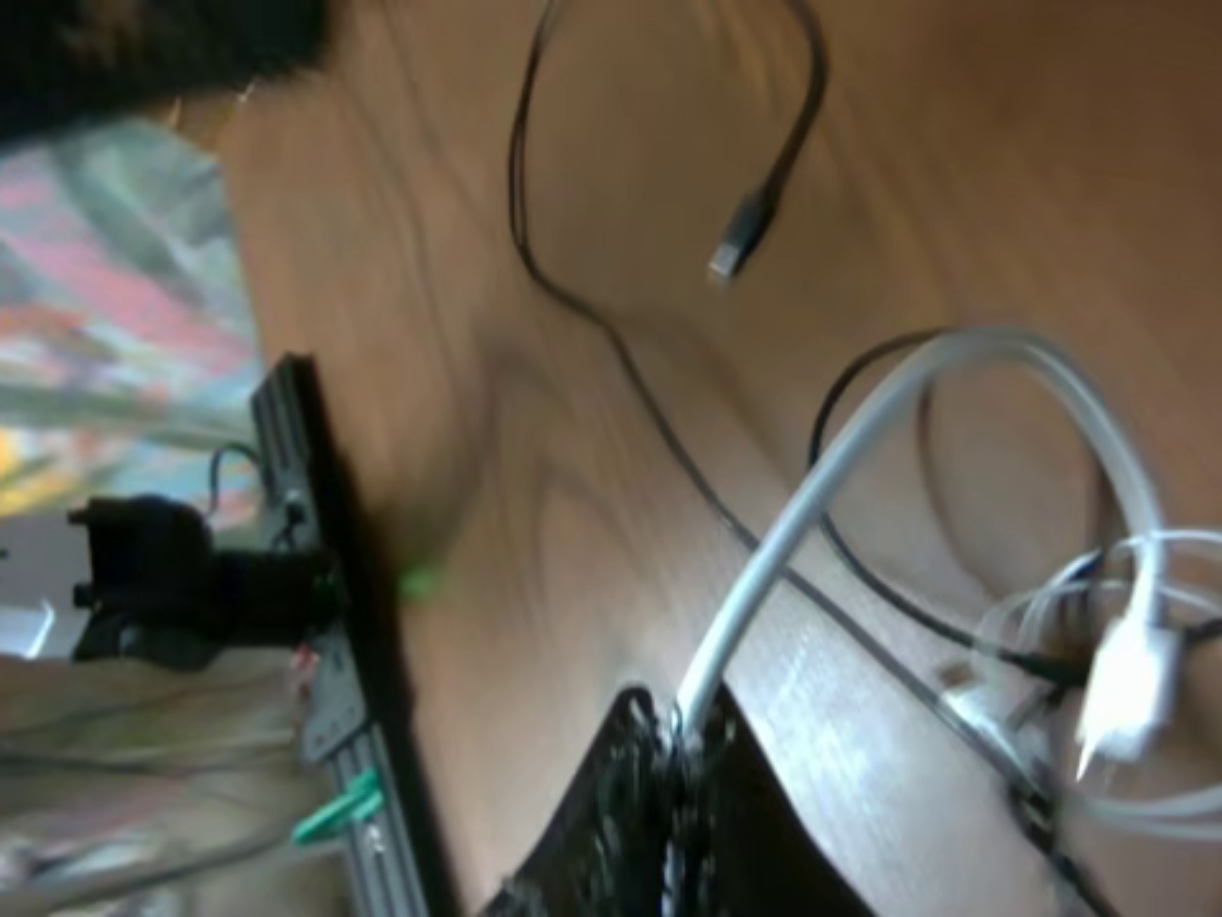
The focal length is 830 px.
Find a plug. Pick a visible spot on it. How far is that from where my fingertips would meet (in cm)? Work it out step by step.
Where the fingertips would meet: at (647, 758), depth ≈ 9.5 cm
Plug: at (1141, 648), depth ≈ 28.0 cm
Ahead = object depth − fingertip depth = 28.0 − 9.5 = 18.5 cm
Right of the fingertips ≈ 16.8 cm
Down from the fingertips ≈ 3.1 cm
Distance = √(ahead² + right² + down²) = √(18.5² + 16.8² + 3.1²) = 25.2 cm
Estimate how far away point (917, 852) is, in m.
0.316
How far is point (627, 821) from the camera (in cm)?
6.3
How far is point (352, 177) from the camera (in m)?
0.662
